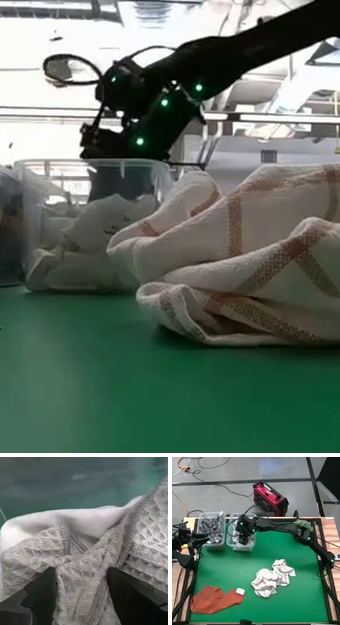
move to the waffle towel at pixel <78, 574> in tool frame: left: 0.4 centimeters, then up: 0.2 centimeters, then back: 0.2 centimeters
